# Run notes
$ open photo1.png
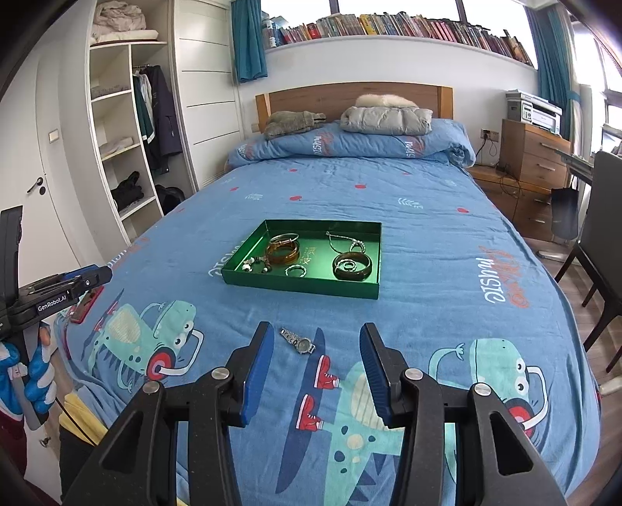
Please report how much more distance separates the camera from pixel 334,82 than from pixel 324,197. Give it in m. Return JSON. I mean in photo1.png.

{"estimate_m": 0.665}

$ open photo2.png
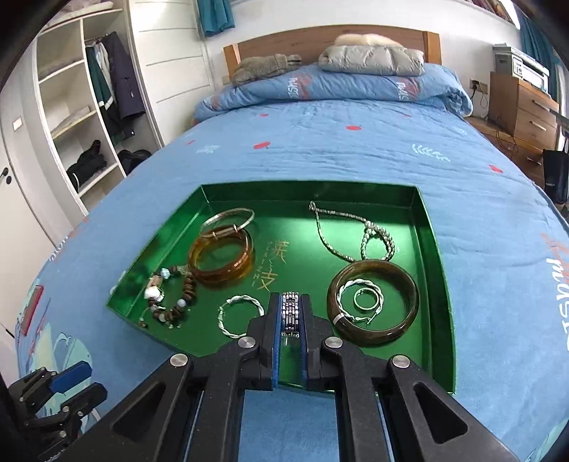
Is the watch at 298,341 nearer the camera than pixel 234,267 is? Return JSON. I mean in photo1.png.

{"estimate": true}

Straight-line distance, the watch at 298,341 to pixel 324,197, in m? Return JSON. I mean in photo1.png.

{"estimate_m": 0.564}

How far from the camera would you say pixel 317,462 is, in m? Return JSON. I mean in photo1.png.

{"estimate_m": 0.204}

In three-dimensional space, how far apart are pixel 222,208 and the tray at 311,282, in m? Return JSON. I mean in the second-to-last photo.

{"estimate_m": 0.593}

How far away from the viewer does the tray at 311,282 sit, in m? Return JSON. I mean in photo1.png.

{"estimate_m": 0.402}

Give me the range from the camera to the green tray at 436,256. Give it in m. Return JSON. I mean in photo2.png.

{"estimate_m": 0.157}

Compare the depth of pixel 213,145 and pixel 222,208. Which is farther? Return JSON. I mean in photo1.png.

{"estimate": "pixel 213,145"}

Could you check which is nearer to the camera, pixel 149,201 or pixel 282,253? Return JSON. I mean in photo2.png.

{"estimate": "pixel 282,253"}

